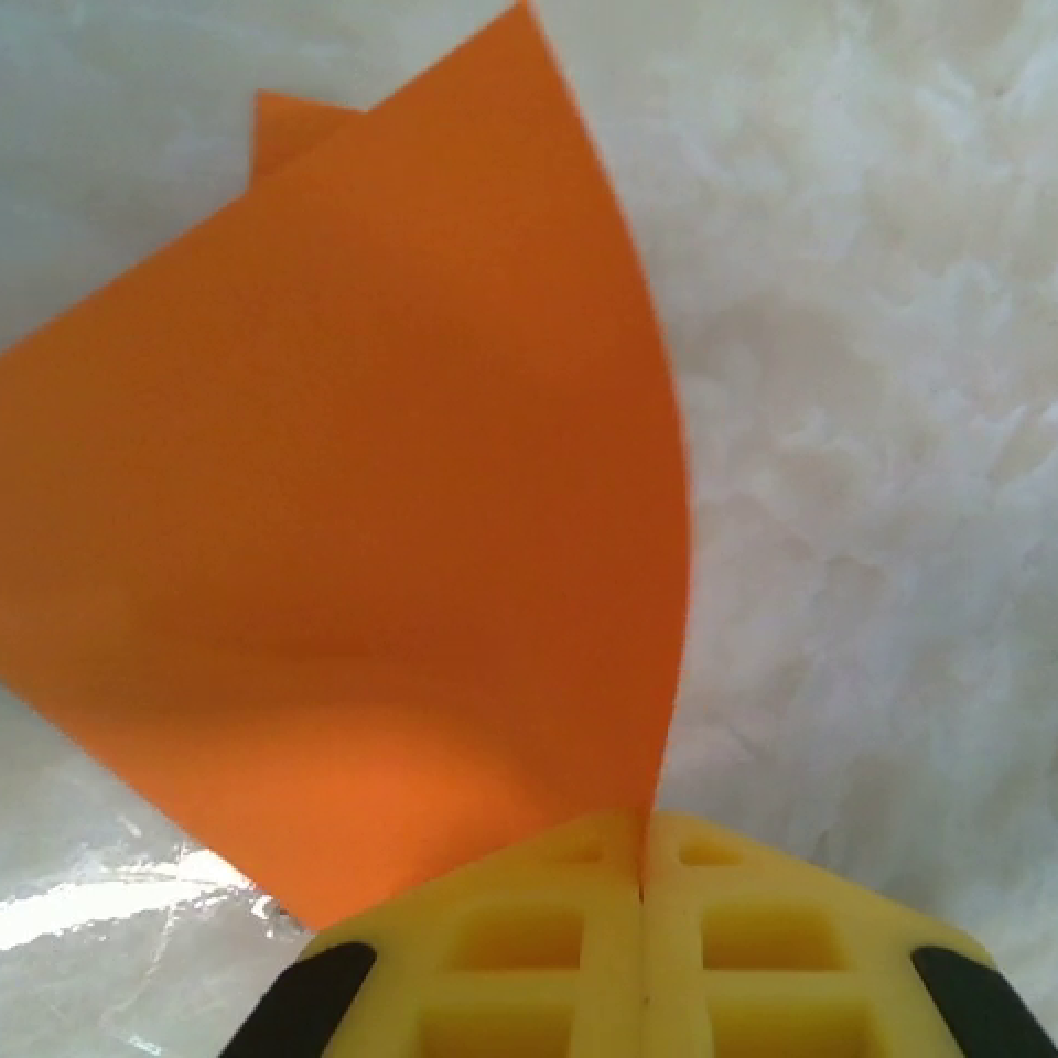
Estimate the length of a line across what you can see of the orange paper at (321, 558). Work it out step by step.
Real size: about 10.5 cm
Opposite edges: (50, 718), (664, 358)
Size in pixels = sqrt((664 - 50)^2 + (718 - 358)^2) = 712 px
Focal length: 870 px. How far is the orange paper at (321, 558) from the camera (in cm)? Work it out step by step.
Depth = focal length * real size / size in pixels = 870 * 10.5 / 712 = 12.8 cm
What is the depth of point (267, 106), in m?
0.111
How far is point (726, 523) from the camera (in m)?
0.166
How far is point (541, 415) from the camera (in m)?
0.141
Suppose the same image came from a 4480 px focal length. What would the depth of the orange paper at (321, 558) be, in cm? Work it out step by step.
Depth = focal length * real size / size in pixels = 4480 * 10.5 / 712 = 66.1 cm
